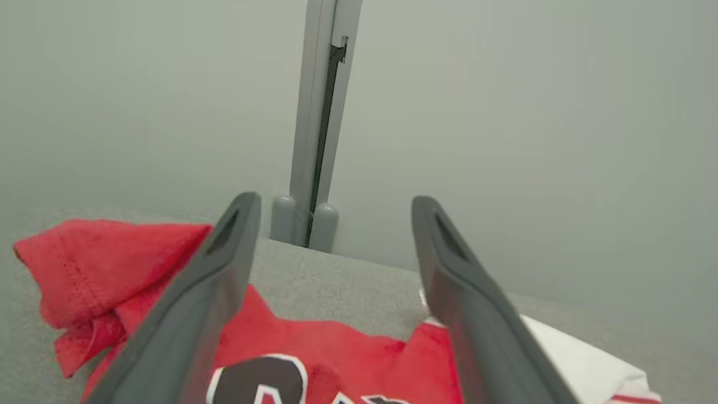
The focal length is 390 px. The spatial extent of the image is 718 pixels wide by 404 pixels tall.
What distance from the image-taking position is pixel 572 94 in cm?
48.7

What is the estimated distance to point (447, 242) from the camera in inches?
3.66

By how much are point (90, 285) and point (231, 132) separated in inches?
17.05

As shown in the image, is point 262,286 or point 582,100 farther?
point 582,100

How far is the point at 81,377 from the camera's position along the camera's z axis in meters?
0.206

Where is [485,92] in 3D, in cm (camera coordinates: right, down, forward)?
(16.1, -14.2, 49.9)

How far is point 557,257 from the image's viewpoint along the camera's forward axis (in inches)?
24.11

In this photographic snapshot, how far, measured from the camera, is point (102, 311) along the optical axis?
17.3 cm

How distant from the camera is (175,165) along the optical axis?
61.6cm

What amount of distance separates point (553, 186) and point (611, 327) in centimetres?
25.0

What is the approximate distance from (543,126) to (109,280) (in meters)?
0.509

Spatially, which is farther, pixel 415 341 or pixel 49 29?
pixel 49 29

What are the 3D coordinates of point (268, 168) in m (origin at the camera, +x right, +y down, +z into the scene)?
(-0.142, -0.053, 0.598)

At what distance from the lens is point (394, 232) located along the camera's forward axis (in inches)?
24.78

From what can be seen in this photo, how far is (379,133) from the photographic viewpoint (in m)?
0.546

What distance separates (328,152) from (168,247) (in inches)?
15.80

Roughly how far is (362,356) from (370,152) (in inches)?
14.40

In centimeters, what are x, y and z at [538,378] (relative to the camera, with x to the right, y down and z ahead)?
(2.9, 2.8, 6.4)

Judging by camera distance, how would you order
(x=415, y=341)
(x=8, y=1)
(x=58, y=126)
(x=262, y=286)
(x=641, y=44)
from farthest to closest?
(x=58, y=126) > (x=8, y=1) > (x=641, y=44) > (x=262, y=286) > (x=415, y=341)

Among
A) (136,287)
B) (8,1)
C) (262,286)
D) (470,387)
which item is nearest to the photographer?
(470,387)

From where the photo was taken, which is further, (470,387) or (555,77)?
(555,77)

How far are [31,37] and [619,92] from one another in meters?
0.819

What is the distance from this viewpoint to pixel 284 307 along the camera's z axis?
0.284 meters
